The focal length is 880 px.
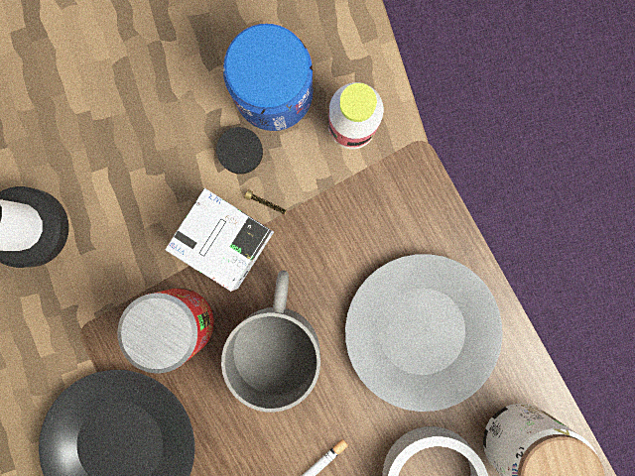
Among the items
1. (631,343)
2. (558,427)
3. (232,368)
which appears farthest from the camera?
(631,343)

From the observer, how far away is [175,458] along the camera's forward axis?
32.54 inches

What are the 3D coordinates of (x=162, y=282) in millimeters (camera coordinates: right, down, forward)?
(-149, 42, 841)

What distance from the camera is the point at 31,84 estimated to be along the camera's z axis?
2.772 feet

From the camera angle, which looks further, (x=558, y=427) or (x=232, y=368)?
(x=232, y=368)

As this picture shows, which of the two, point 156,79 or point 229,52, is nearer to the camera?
point 229,52

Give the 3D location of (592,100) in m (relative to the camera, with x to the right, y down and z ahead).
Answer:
(0.518, -0.258, 1.650)

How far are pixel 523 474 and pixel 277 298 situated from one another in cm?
25.0

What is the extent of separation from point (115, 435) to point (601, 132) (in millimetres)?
1158

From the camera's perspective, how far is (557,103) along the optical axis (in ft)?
5.414

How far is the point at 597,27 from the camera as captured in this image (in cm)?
165.3

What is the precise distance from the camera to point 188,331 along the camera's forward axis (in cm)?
71.8

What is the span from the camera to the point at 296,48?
0.721 m

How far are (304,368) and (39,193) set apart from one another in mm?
296

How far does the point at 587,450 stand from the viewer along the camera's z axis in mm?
690

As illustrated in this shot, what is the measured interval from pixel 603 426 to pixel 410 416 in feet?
3.062

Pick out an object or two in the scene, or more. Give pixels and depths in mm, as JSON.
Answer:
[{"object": "bolt", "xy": [263, 201], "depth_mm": 835}, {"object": "cap", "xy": [239, 150], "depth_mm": 827}]

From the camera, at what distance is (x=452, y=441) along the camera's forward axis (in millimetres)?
790
